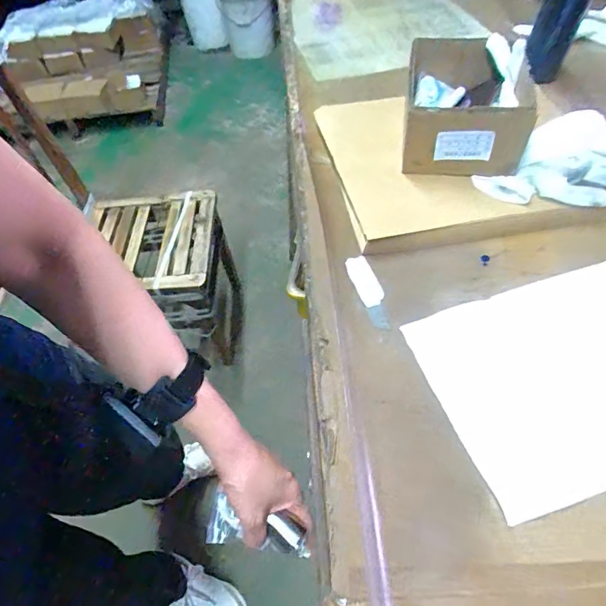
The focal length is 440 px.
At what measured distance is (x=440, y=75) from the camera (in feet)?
2.210

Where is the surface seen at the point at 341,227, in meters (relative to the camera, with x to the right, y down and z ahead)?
(0.051, -0.100, 0.582)

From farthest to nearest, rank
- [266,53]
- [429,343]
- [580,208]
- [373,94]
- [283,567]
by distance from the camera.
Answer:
[266,53] > [283,567] > [373,94] > [580,208] > [429,343]

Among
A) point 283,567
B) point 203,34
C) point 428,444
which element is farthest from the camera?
point 203,34

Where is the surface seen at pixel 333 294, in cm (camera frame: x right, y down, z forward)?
(3.5, -1.0, 51.2)

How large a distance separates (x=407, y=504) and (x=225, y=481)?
0.529 ft

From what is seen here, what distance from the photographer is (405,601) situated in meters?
0.337

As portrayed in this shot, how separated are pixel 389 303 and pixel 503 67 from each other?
0.382m

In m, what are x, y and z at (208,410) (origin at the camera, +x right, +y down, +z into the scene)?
(-0.080, 0.091, 0.374)

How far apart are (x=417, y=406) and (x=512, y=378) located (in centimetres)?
14.8

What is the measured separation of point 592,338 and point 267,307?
116.1 centimetres

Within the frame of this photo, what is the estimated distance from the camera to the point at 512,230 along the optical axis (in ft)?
1.803

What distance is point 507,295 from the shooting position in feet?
1.639

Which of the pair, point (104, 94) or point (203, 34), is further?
point (203, 34)

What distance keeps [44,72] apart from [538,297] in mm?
2717

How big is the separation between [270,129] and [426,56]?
4.387 feet

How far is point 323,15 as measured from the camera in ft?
3.120

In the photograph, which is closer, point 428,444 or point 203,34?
point 428,444

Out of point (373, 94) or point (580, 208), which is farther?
point (373, 94)

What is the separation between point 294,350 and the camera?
4.792 feet

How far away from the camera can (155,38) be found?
2280mm

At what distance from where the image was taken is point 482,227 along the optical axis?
552 mm

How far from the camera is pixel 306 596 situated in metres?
1.066
